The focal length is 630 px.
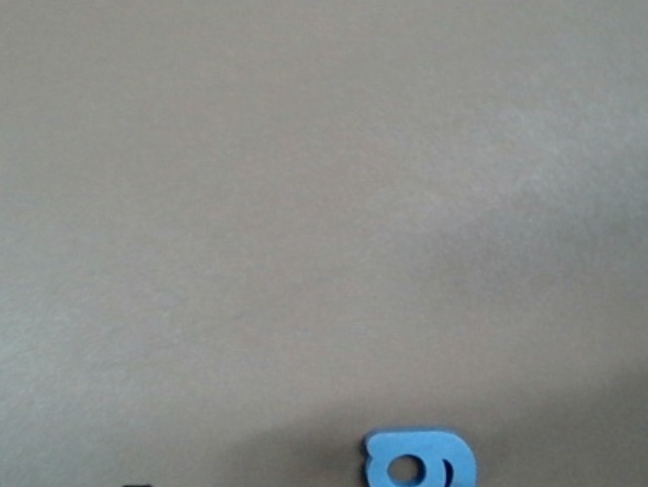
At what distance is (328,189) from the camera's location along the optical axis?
199 mm

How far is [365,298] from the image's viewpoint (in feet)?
0.640

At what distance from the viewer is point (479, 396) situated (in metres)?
0.190

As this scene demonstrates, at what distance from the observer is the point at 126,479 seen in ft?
0.633

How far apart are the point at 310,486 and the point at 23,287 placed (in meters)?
0.107

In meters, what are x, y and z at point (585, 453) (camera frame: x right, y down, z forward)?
(0.082, 0.066, 0.187)

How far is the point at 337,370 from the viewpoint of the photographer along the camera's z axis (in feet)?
0.634

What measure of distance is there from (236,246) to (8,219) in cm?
7.0

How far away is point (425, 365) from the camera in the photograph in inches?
7.56

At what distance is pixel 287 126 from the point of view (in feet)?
0.663

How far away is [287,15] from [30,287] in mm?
116

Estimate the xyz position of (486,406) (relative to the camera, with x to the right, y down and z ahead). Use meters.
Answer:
(0.050, 0.051, 0.190)

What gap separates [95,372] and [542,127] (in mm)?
159

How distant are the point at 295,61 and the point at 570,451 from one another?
150 millimetres

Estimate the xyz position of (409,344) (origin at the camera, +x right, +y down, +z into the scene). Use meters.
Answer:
(0.027, 0.031, 0.193)

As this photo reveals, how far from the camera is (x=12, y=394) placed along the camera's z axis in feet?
0.647

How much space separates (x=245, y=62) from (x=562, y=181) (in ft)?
0.351

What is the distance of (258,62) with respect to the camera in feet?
0.672
